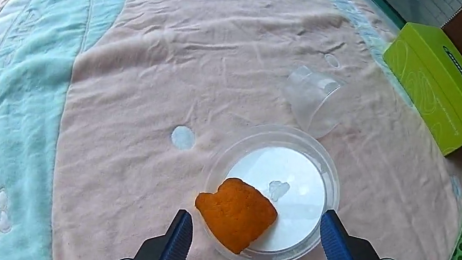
**If only a small saucer is free to put one down on, which would fit on it more easily, the lime green box seen at (443, 89) or the orange peel?**
the orange peel

**Suppose you set the lime green box seen at (443, 89) and the orange peel one over the other. Which one could fully conceal the other beneath it, the orange peel or the lime green box seen at (443, 89)?**
the lime green box

